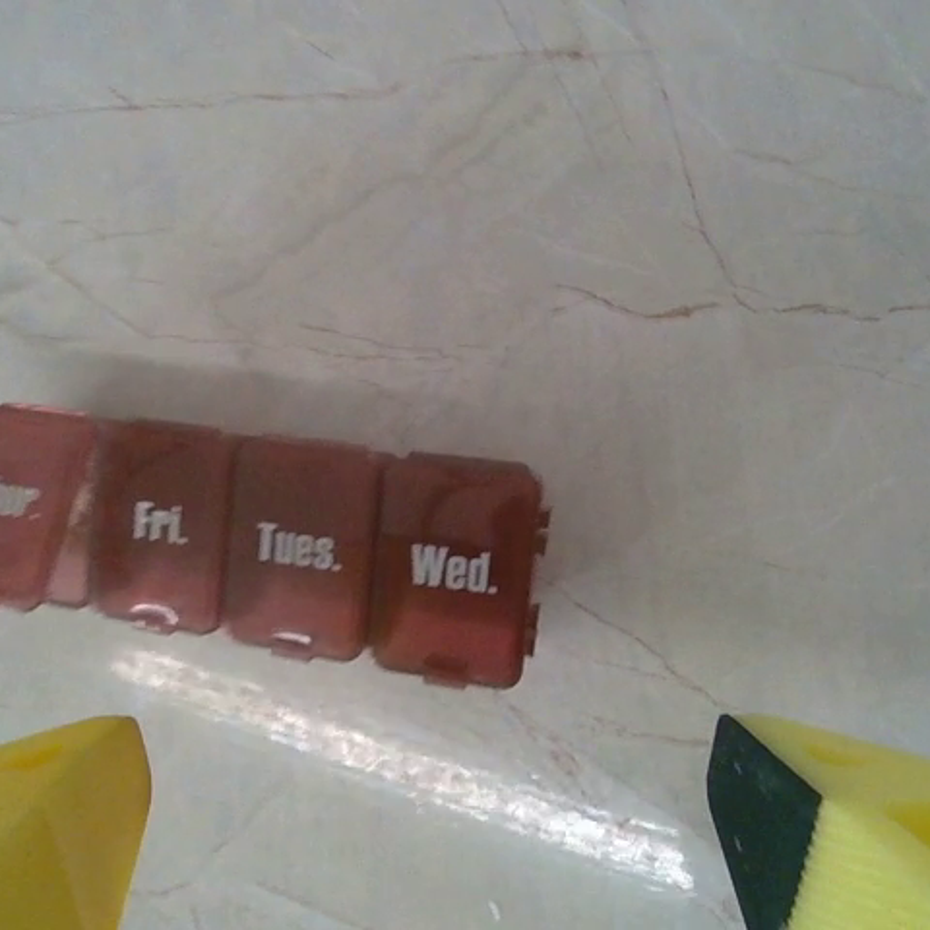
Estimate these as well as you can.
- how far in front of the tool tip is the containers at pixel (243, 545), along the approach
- 5.1 cm
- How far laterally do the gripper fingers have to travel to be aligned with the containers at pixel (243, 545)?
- Left 3.4 cm
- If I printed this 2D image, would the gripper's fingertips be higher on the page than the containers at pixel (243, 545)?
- No
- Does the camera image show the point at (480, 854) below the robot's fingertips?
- Yes
